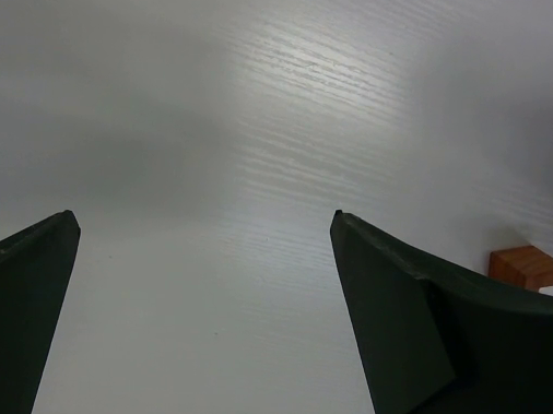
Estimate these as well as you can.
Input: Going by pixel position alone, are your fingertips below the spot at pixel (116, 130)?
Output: yes
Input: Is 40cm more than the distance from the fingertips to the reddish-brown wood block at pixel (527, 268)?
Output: yes
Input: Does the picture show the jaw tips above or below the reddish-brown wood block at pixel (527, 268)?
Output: above
